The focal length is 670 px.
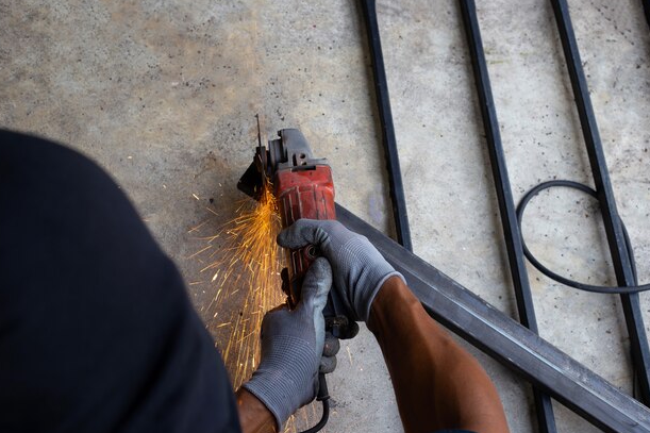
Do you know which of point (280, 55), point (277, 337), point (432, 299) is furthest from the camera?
point (280, 55)

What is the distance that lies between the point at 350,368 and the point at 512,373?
607 mm

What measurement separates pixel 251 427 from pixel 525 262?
130 centimetres

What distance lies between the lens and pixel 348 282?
1.87 meters

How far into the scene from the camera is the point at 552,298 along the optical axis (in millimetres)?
2585

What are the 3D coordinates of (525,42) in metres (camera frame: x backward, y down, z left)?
(-2.83, -0.74, -0.84)

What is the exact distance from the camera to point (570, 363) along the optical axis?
228cm

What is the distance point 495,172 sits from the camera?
8.46 feet

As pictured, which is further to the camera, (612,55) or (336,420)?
(612,55)

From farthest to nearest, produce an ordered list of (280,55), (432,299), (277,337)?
(280,55) > (432,299) > (277,337)

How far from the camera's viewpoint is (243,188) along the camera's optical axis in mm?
2344

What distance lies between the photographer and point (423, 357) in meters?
1.62

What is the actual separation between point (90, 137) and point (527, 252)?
1692 millimetres

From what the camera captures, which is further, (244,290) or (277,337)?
(244,290)

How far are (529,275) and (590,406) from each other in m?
0.56

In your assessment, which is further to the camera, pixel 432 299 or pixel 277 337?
pixel 432 299

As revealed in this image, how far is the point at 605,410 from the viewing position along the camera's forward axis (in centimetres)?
224

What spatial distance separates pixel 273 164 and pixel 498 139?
0.97 metres

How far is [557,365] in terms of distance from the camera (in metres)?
2.27

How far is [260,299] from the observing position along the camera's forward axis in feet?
7.81

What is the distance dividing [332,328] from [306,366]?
0.47ft

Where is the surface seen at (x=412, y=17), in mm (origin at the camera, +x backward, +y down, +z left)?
(-2776, -825, -362)

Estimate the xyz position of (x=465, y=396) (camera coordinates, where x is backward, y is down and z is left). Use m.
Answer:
(-1.49, 0.40, -0.31)
